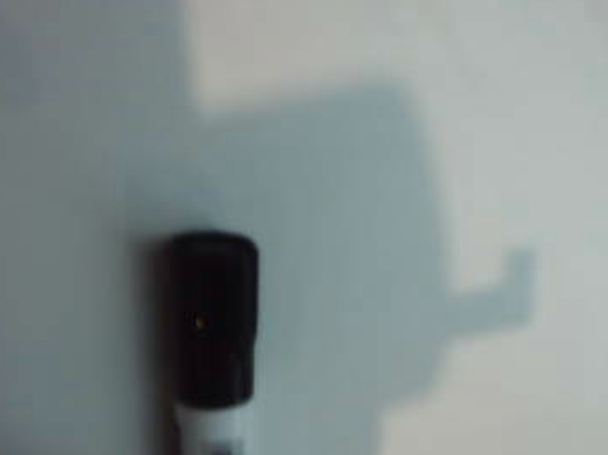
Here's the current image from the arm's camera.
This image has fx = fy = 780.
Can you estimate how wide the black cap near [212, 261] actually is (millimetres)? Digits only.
14

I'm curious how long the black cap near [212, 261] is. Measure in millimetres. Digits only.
32

